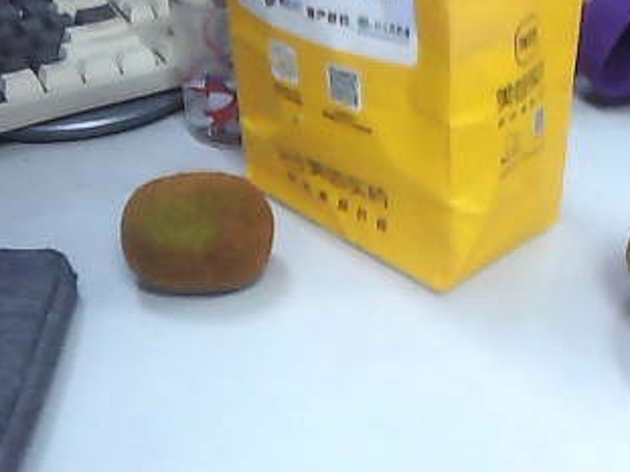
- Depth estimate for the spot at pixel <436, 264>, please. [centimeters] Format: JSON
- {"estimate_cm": 43.1}
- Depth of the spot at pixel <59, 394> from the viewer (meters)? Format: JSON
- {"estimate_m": 0.391}
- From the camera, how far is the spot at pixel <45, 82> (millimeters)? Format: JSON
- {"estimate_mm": 568}
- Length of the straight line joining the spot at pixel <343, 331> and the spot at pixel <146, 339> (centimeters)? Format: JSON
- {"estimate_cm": 8.8}
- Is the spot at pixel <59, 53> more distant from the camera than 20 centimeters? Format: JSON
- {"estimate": true}
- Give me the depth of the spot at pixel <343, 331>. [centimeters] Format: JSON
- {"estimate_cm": 41.8}
